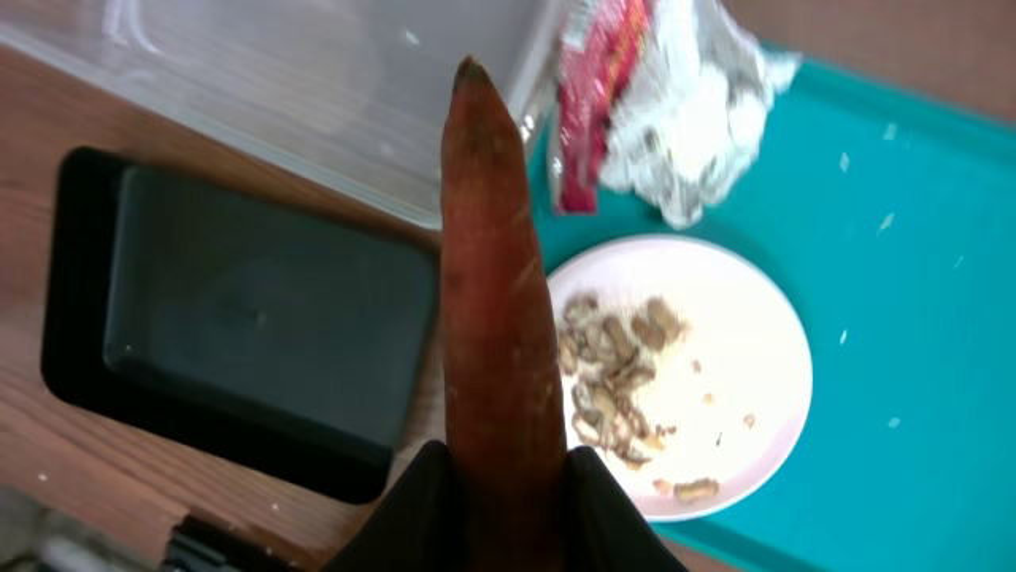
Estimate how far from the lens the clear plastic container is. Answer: 34.3 cm
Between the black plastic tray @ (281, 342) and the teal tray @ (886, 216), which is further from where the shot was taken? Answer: The black plastic tray
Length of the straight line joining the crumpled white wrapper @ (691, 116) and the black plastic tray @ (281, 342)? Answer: 31.6 cm
